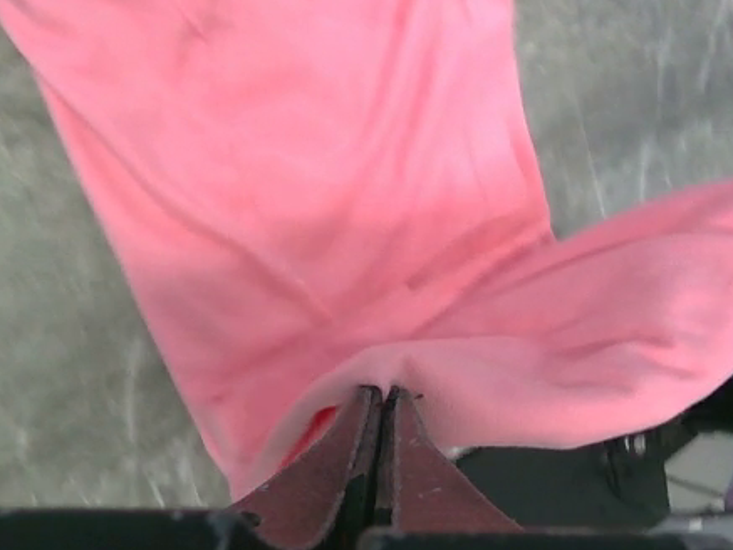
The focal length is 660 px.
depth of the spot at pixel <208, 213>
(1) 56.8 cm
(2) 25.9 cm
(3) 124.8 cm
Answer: 2
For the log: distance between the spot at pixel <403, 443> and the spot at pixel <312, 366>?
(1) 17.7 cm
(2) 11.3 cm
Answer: 1
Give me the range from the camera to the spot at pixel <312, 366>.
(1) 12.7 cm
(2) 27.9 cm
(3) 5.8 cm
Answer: 2
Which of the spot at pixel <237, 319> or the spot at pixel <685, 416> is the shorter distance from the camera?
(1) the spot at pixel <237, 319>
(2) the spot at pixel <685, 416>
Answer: 1
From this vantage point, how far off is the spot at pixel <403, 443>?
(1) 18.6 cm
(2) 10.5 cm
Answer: 2
